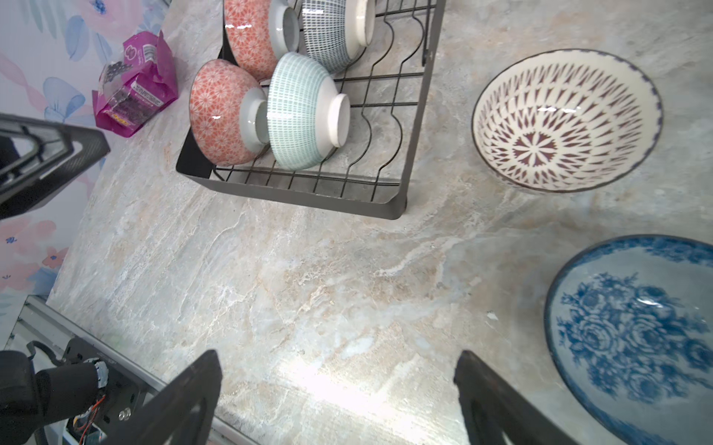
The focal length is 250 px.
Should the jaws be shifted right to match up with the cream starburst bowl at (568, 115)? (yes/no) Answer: yes
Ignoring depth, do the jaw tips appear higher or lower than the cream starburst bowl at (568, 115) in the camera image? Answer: In the camera image, the jaw tips appear lower than the cream starburst bowl at (568, 115).
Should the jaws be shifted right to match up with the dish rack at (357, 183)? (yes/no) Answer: yes
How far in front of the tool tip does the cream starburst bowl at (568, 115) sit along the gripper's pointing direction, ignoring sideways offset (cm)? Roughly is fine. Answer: That'd be 18 centimeters.
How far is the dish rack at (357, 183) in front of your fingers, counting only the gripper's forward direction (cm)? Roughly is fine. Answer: The dish rack at (357, 183) is 23 centimeters ahead.
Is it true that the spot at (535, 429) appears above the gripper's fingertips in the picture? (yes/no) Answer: No.
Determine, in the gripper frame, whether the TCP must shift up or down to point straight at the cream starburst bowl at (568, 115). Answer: Go up.
